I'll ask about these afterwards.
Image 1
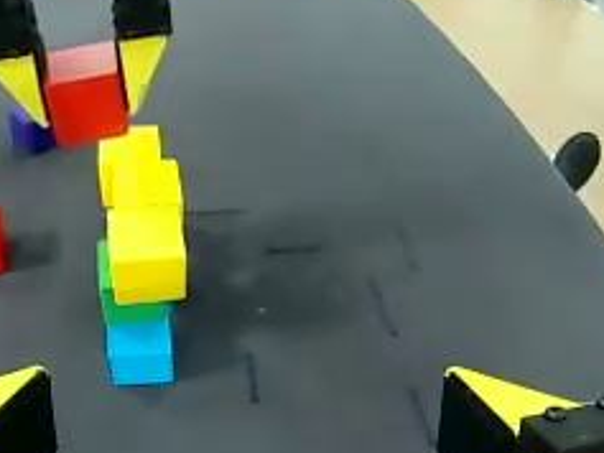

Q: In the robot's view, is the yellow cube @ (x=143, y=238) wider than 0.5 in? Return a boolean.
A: true
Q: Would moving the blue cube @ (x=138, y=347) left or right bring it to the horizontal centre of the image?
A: right
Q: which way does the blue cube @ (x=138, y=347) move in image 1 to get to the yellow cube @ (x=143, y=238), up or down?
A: up
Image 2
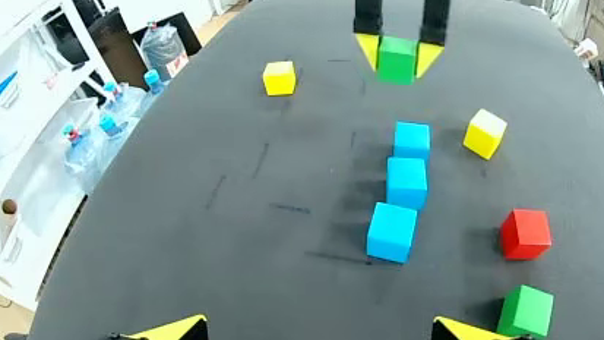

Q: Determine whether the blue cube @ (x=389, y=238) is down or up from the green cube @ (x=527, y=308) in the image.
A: up
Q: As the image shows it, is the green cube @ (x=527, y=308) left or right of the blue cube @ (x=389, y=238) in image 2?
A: right
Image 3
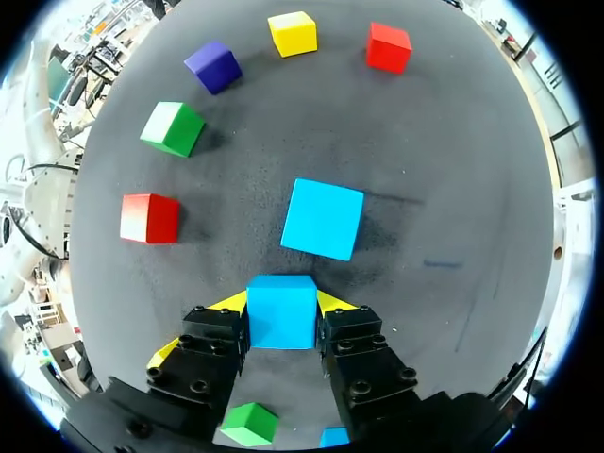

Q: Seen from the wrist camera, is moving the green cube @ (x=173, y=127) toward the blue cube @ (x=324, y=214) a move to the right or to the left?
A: right
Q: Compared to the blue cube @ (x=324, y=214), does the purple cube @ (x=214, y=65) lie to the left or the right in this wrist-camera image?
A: left
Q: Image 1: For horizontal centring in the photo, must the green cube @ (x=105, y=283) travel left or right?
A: right
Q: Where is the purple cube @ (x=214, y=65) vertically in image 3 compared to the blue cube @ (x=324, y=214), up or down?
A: up
